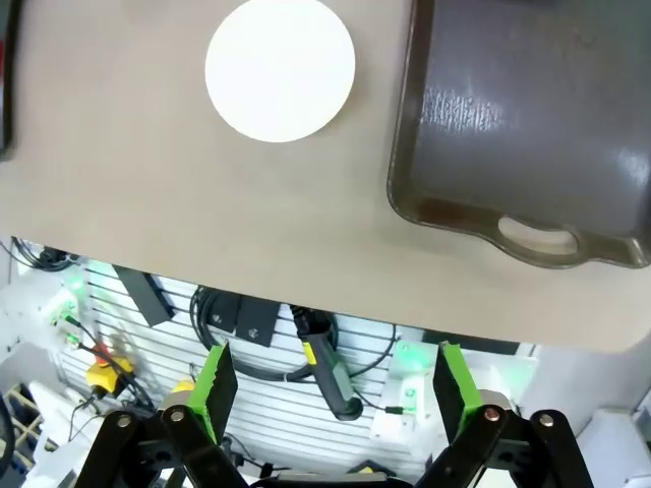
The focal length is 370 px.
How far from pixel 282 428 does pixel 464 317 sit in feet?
1.58

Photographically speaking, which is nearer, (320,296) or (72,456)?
(320,296)

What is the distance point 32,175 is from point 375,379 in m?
0.59

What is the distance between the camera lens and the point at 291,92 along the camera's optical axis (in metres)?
0.24

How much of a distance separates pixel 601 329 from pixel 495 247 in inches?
6.80

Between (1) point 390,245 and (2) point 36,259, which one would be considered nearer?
(1) point 390,245

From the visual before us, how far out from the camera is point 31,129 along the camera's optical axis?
347mm

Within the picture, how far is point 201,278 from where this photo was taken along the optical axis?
378 mm

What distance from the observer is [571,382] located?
1378mm

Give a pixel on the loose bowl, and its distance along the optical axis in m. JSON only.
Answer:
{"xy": [280, 69], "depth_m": 0.238}

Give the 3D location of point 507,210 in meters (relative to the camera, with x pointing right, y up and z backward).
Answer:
(0.157, 0.036, -0.295)

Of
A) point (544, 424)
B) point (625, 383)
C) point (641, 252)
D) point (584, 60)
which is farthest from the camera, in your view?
point (625, 383)

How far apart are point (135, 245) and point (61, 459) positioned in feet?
2.06

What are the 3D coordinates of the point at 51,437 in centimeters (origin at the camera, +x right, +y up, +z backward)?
(-78.8, -53.0, -74.7)

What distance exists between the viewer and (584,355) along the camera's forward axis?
4.307 ft

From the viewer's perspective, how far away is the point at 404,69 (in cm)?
24.2

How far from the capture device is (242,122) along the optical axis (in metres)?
0.26

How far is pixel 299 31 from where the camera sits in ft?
0.74
